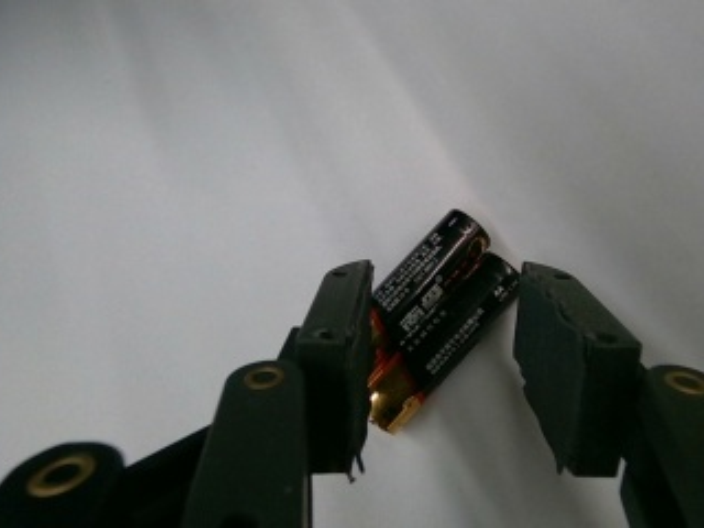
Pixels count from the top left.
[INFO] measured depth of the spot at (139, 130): 178 mm.
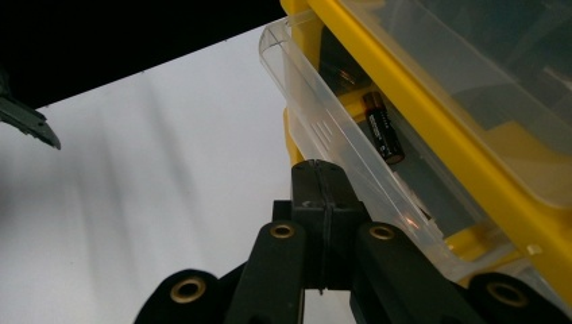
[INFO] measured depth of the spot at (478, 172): 79 mm.
